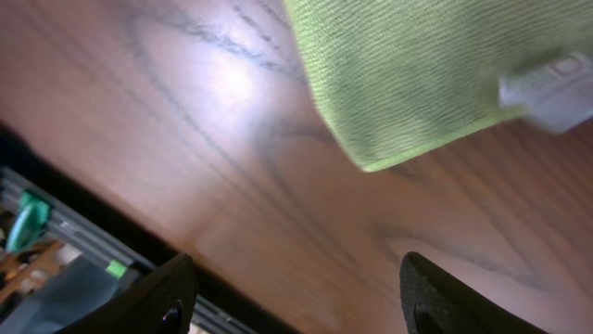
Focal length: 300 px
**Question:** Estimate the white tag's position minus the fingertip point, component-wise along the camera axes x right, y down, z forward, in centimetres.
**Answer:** 10.7, -6.5, 2.8

